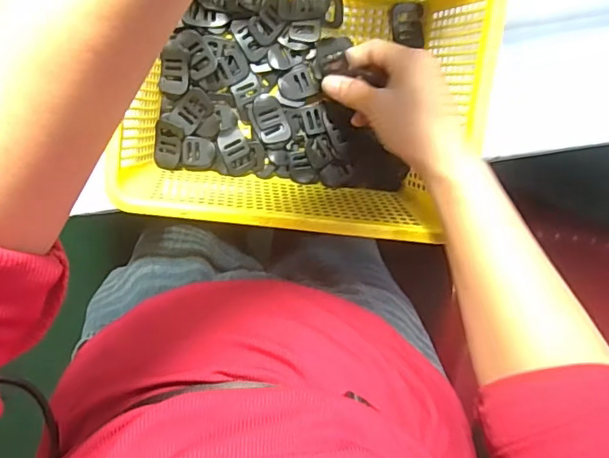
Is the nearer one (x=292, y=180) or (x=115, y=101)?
(x=115, y=101)

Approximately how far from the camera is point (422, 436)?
33.8 centimetres

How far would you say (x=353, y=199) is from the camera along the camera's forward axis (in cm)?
44.2

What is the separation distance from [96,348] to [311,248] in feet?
0.873

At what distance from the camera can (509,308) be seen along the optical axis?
12.38 inches

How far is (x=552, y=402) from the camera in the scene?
293mm

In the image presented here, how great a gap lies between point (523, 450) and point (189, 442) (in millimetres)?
176

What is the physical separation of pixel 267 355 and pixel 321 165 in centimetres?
19.1

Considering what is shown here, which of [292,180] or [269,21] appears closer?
[269,21]

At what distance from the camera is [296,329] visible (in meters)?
0.336

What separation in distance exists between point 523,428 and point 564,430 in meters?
0.021

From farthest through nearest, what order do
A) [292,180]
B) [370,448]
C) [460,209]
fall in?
[292,180] > [460,209] > [370,448]

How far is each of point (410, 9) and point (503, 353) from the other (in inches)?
11.08

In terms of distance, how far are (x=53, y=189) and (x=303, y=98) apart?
1.014 ft

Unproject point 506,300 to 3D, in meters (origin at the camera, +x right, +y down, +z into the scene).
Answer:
(0.111, 0.039, 0.316)

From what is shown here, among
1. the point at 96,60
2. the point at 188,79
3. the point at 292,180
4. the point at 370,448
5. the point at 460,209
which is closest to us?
the point at 96,60

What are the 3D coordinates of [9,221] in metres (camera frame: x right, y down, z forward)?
(-0.091, -0.002, 0.150)

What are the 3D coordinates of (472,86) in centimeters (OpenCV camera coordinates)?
(11.9, -10.4, 38.8)

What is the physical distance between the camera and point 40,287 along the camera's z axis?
17.4 cm

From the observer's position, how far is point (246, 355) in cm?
31.6

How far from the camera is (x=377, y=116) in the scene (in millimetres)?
370

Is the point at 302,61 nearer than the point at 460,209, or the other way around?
the point at 460,209

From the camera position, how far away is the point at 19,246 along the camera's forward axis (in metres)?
0.161
